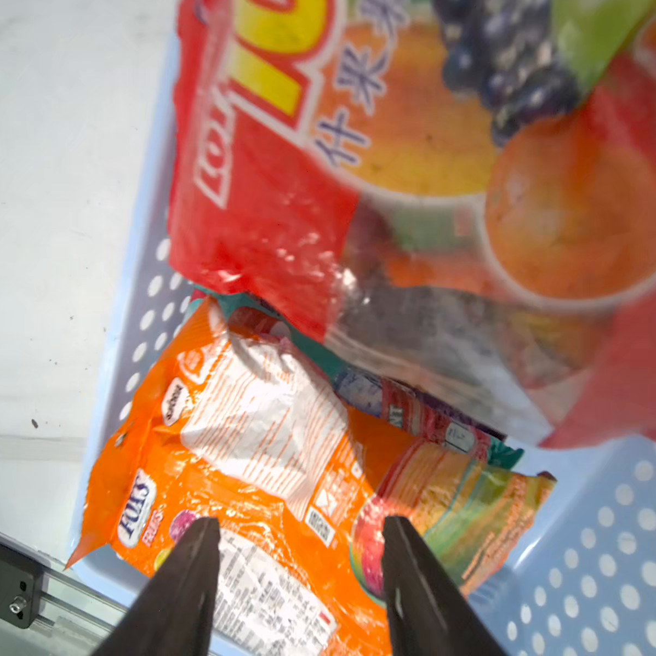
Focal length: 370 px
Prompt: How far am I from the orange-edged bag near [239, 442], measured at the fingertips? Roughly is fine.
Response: The fingertips are 2 in from the orange-edged bag near [239, 442].

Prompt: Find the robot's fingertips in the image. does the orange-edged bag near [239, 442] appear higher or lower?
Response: In the image, the orange-edged bag near [239, 442] appears higher than the robot's fingertips.

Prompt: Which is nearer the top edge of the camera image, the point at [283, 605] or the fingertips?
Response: The fingertips are closer to the top edge than the point at [283, 605].

